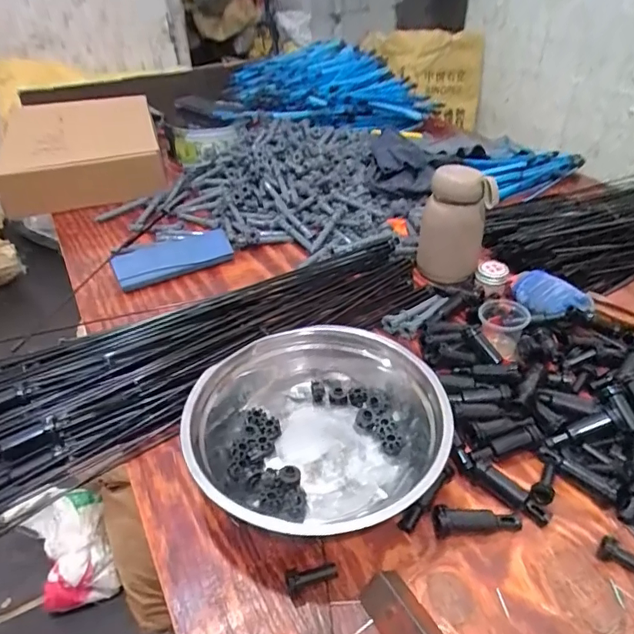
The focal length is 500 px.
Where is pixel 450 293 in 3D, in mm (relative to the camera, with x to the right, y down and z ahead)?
(170, -30, 640)

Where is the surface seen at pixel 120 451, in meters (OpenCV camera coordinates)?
(-0.183, 0.125, 0.468)

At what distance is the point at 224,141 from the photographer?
101.6 centimetres

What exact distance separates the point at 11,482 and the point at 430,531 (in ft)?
1.180

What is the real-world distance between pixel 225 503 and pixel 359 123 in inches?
36.96

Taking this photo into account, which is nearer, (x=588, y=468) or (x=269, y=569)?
(x=269, y=569)

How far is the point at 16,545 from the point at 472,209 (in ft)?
4.130

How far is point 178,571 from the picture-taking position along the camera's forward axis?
0.378 meters

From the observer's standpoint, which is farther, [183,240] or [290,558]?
[183,240]

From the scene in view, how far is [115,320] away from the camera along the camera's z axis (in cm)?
61.3

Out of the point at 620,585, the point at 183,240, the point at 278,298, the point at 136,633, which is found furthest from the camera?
the point at 136,633

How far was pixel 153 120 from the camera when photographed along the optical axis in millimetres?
1152

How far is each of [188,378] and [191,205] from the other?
1.417ft

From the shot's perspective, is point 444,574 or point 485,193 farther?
point 485,193

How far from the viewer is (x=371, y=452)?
46.4 centimetres

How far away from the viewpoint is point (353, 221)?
76.9 centimetres

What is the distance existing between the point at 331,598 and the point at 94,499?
3.231 feet

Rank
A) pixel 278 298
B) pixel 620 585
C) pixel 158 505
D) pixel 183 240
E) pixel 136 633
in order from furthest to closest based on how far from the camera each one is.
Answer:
pixel 136 633
pixel 183 240
pixel 278 298
pixel 158 505
pixel 620 585

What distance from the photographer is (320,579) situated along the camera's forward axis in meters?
0.370

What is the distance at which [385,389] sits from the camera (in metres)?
0.510

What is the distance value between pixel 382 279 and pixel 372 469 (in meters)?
0.272

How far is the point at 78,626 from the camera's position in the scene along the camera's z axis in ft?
3.440

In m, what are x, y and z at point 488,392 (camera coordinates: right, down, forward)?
(0.170, 0.075, 0.499)
